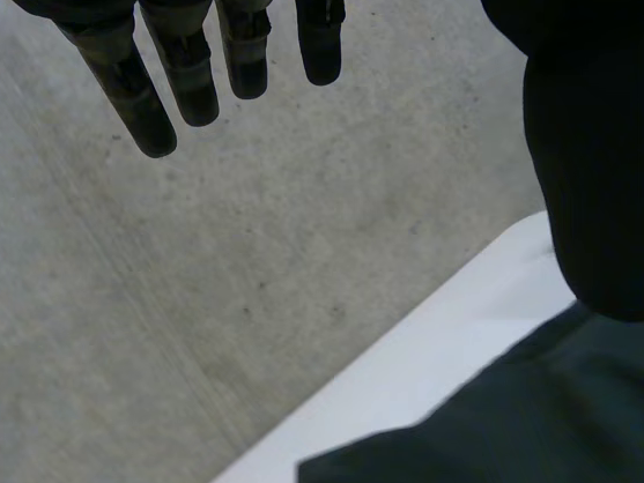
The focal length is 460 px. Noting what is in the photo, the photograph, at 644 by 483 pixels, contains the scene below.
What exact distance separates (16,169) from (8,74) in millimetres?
116

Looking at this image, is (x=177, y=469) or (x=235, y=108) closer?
(x=177, y=469)

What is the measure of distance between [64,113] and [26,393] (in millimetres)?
328

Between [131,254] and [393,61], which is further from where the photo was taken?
[393,61]

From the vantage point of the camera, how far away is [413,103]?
0.82m

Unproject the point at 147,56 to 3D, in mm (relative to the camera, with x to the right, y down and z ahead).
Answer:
(-232, -247, 617)

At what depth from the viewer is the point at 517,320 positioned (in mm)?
478

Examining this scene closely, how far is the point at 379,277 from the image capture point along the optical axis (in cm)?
71.4

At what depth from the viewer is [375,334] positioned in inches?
27.12

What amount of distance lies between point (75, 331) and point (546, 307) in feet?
1.71

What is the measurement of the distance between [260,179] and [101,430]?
1.227 ft

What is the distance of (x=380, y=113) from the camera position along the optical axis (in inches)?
30.69

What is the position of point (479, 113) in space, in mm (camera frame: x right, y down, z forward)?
(309, -251, 888)

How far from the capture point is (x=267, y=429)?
59.0 centimetres

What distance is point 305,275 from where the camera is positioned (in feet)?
2.16

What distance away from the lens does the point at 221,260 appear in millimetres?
609

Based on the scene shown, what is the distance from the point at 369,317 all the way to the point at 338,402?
0.17 m

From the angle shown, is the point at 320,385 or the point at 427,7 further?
the point at 427,7

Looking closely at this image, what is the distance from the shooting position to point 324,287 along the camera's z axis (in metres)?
0.67

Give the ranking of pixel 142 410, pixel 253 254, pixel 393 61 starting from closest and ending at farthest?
pixel 142 410, pixel 253 254, pixel 393 61

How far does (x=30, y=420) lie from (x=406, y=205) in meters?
0.59

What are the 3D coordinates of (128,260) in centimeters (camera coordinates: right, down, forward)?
(-23.6, 2.4, 56.0)

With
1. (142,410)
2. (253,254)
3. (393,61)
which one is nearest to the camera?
(142,410)
